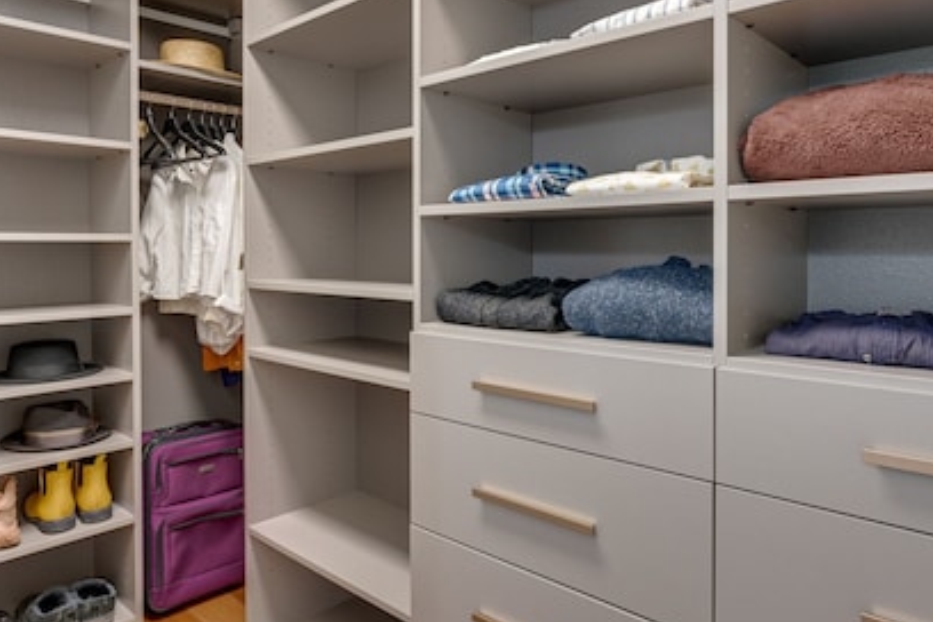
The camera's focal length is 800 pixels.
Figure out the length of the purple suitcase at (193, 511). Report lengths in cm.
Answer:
51.3
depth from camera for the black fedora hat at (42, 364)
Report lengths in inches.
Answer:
78.2
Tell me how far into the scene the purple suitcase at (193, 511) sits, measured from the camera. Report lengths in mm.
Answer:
2216
